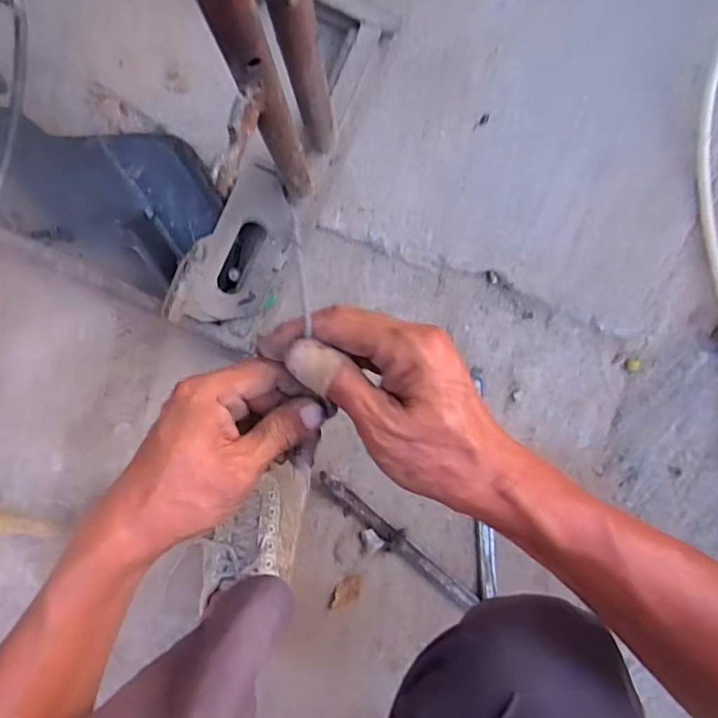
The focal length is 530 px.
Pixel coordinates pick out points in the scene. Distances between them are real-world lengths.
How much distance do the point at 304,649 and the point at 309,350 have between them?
1.470 ft

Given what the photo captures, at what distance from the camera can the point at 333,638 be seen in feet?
1.893

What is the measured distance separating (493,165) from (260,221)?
0.243 m

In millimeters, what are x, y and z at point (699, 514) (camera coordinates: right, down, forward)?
(376, 174, 596)

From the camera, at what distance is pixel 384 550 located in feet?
1.891

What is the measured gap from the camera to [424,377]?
263 millimetres

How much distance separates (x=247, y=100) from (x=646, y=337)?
48.3 cm

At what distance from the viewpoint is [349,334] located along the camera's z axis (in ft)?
0.905

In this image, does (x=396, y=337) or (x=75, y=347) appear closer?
(x=396, y=337)

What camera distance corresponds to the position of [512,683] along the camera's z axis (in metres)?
0.292

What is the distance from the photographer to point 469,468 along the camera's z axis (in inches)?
10.39

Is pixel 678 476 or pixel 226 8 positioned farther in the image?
pixel 678 476

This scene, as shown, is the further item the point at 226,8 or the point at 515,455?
the point at 515,455

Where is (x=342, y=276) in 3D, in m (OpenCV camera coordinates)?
(-0.019, -0.084, 0.573)

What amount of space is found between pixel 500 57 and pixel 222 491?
509 millimetres

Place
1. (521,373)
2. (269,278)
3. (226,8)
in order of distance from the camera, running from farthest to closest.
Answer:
(521,373) > (269,278) > (226,8)

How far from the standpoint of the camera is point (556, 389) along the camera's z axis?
1.954 ft

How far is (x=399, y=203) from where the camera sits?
0.563 metres

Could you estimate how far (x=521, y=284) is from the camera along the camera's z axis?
22.85 inches

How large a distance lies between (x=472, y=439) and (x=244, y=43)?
0.225 meters

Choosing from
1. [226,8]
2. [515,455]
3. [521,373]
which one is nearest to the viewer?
[226,8]

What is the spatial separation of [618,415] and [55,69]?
690 mm

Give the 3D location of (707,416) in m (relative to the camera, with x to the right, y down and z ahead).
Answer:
(0.368, 0.064, 0.580)
